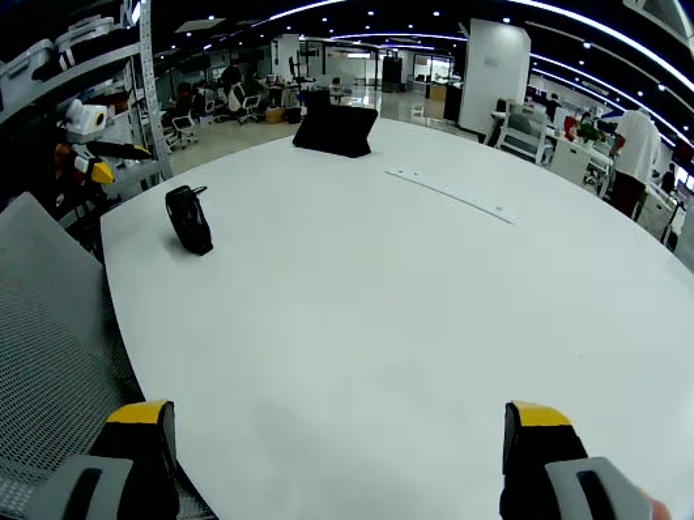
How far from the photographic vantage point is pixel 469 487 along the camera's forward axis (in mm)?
148

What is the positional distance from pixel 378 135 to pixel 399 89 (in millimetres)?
5790

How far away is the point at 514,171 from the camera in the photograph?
733 millimetres

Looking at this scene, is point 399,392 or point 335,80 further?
point 335,80

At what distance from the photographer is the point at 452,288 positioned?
1.067 ft

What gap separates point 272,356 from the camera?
0.245m

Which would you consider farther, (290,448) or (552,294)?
(552,294)

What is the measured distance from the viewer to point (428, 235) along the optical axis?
1.354 ft

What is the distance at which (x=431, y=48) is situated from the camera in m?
4.752

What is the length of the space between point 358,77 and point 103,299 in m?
6.671

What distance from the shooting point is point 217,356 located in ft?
0.785

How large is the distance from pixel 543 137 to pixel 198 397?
10.180 feet

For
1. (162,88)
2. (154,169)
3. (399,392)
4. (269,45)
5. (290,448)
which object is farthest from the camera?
(269,45)

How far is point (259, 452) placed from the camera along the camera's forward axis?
17.1cm

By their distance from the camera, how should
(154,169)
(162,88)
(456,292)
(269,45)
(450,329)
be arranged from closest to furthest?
1. (450,329)
2. (456,292)
3. (154,169)
4. (162,88)
5. (269,45)

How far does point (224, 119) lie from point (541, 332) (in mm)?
5549

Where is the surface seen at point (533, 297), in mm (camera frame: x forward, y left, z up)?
(316, -258, -47)

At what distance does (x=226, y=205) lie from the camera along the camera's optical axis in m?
0.478

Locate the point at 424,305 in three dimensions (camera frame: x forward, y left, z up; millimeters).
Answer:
(302, -87, -50)

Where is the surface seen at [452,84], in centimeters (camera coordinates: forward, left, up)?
(427.7, -206.8, 339.7)

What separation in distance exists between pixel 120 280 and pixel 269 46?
6.962 metres

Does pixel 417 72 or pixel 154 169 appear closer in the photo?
pixel 154 169

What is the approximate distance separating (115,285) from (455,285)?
1.578 feet
